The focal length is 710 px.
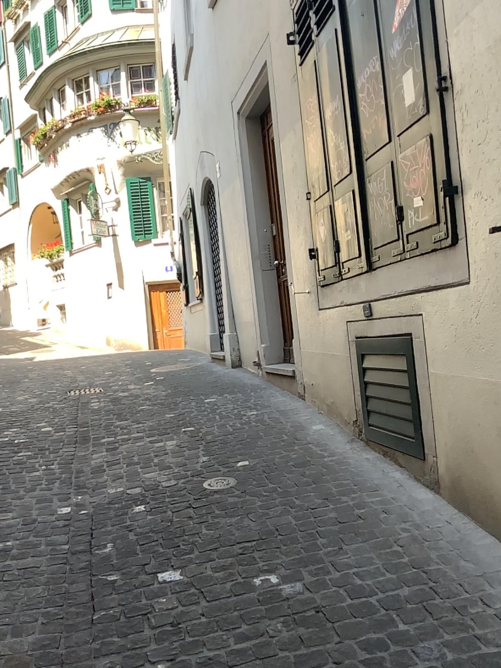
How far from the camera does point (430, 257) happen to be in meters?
3.23

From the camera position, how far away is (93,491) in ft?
13.2

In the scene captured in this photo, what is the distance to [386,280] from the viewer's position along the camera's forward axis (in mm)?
3810

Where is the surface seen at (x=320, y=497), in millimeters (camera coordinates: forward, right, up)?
(3589, 350, -820)

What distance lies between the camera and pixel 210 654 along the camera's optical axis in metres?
2.31

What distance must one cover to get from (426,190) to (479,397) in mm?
943

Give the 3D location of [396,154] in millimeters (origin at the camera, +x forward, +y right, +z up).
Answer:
(3456, 710, 872)

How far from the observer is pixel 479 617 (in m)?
2.37

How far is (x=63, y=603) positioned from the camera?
274 centimetres

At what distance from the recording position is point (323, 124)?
443 centimetres

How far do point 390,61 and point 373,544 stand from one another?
2236 mm

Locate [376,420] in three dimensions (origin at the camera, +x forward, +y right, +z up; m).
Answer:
(4.18, 0.74, -0.51)

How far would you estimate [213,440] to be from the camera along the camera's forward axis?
192 inches

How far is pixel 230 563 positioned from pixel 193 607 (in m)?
0.35

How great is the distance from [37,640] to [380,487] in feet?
6.04

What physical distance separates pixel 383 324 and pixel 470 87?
1529mm

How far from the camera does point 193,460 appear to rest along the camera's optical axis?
176 inches

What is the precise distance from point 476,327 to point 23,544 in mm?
2266
